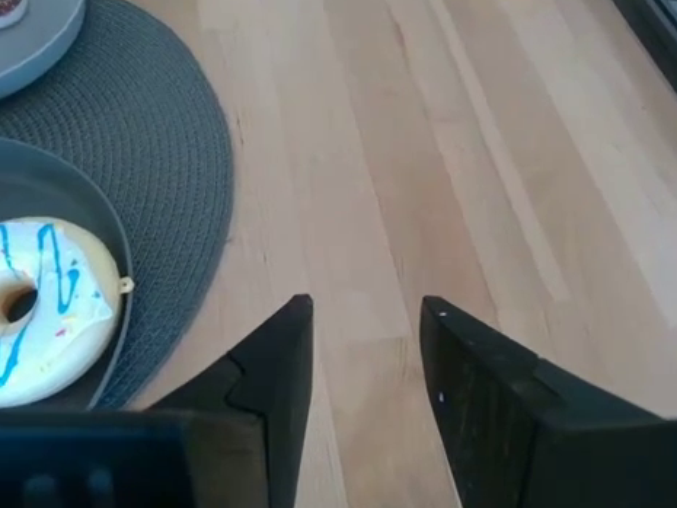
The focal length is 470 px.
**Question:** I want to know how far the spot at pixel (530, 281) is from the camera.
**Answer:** Maybe 25.8 cm.

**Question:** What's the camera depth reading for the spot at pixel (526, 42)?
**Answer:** Close to 35.6 cm.

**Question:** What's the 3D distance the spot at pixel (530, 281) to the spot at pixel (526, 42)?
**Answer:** Around 20.3 cm.

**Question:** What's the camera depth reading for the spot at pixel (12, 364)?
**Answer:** Somewhere near 17.4 cm.

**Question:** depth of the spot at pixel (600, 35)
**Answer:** Estimated at 36.9 cm.

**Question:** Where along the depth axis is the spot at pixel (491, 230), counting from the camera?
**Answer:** 27.1 cm from the camera.

